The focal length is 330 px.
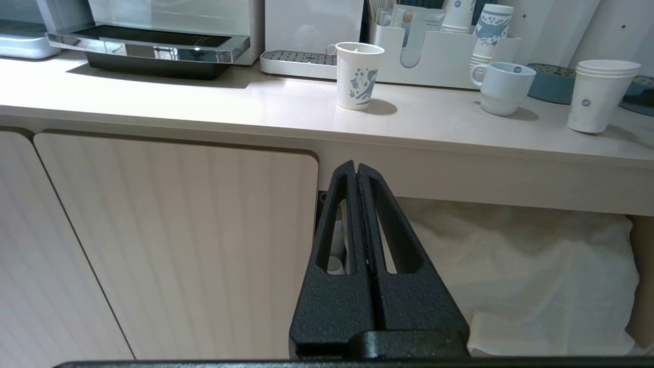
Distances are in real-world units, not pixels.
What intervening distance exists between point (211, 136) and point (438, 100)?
1.324 feet

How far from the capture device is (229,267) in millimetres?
607

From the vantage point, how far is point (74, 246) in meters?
0.58

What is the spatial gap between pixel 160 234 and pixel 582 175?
0.68m

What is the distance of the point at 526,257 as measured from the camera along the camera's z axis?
0.74 meters

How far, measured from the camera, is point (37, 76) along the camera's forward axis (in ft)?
1.77

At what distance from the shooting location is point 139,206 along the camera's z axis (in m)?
0.53

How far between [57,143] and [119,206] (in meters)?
0.12

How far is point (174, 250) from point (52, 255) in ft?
0.74

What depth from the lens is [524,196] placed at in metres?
0.53

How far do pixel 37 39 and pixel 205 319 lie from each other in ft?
2.01

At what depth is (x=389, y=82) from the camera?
2.169ft

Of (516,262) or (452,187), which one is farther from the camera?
(516,262)

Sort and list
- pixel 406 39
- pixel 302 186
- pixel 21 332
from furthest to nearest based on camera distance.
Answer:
pixel 21 332
pixel 406 39
pixel 302 186

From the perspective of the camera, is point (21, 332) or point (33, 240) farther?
point (21, 332)

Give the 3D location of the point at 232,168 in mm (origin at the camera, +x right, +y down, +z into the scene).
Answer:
(-138, -25, 487)

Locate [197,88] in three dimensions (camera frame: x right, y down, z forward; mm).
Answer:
(-214, -163, 554)

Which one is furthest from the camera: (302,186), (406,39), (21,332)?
(21,332)

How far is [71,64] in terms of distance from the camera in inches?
23.60

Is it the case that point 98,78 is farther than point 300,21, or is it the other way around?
point 300,21

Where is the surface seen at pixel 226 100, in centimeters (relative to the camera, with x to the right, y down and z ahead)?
(-15.8, -13.4, 52.1)

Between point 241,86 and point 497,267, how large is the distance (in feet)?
2.17

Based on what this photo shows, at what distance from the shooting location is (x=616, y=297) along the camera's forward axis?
781mm
